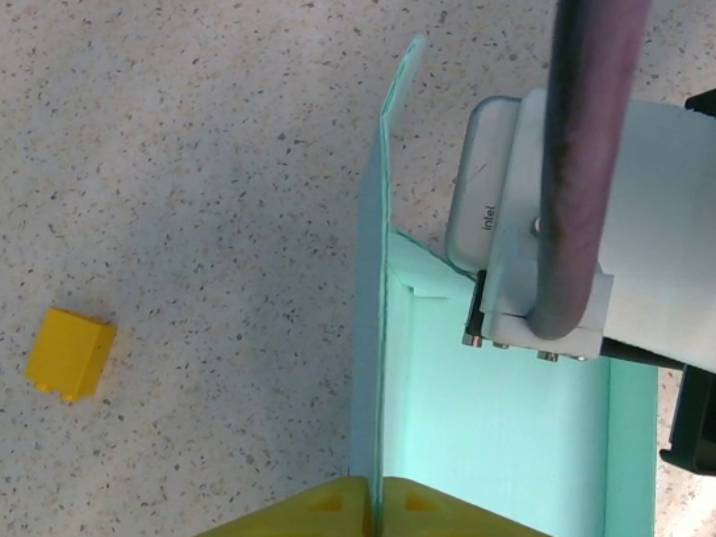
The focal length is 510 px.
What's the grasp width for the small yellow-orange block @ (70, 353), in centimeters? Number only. 3.6
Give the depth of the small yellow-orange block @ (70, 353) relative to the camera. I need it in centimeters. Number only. 25.9
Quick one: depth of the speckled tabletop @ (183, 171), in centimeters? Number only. 28.1
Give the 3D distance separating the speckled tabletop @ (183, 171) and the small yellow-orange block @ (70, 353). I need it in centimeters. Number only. 11.3
